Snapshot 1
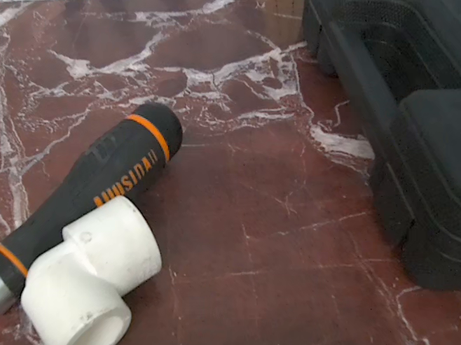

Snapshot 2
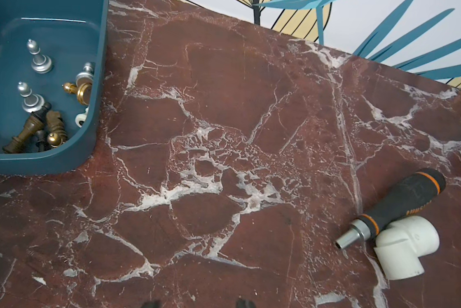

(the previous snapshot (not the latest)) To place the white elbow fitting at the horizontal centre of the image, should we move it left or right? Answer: right
